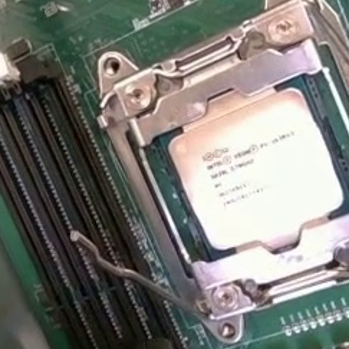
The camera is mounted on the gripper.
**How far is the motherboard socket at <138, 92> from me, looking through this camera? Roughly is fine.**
About 18 centimeters.

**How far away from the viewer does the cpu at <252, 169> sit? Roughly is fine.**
Estimated at 17 centimeters.

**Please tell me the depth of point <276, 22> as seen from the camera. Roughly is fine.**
Approximately 17 centimeters.

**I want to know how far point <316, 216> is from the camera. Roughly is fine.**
It's about 17 centimeters away.

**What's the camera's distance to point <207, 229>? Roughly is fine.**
18 centimeters, roughly.

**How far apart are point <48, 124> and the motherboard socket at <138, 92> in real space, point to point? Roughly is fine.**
Looks like 3 centimeters.

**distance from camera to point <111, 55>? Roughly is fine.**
It's about 18 centimeters away.

